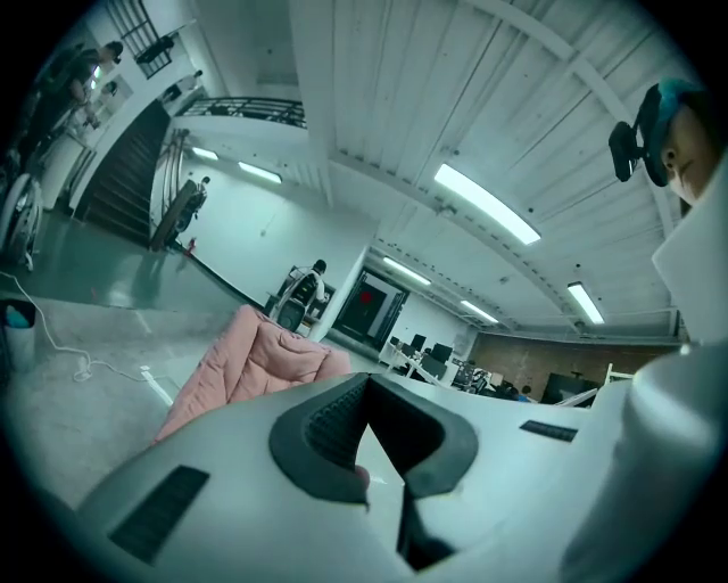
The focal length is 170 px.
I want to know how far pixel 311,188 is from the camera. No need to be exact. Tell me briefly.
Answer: From the viewpoint of this photo, pixel 311,188 is 305 centimetres away.
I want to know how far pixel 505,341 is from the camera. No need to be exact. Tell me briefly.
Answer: From the viewpoint of this photo, pixel 505,341 is 378 centimetres away.
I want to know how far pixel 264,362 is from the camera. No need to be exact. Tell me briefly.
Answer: From the viewpoint of this photo, pixel 264,362 is 67 centimetres away.
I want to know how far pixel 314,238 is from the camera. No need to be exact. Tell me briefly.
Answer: From the viewpoint of this photo, pixel 314,238 is 297 centimetres away.
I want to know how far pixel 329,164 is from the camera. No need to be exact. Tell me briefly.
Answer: From the viewpoint of this photo, pixel 329,164 is 202 centimetres away.
